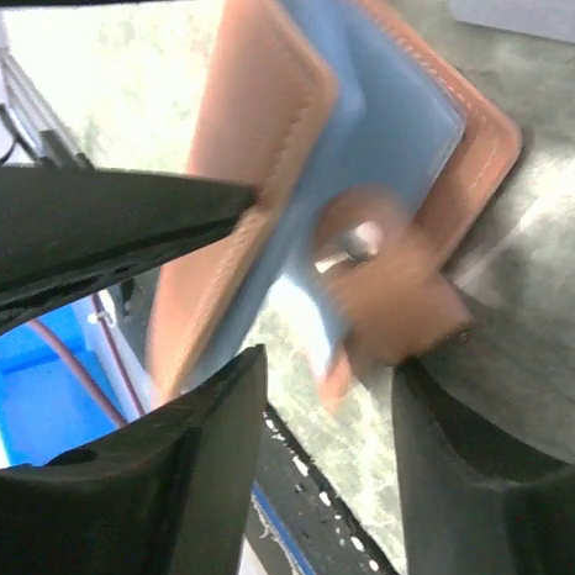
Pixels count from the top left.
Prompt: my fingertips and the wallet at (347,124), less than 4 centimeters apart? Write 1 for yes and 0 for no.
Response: 0

